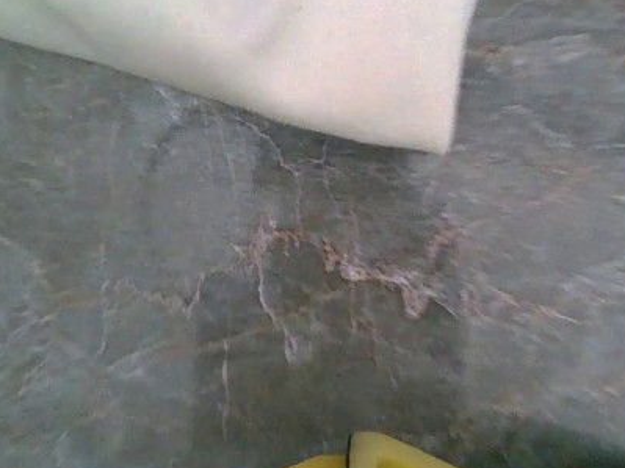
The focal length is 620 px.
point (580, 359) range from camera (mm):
119
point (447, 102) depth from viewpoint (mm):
102
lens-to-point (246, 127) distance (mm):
116
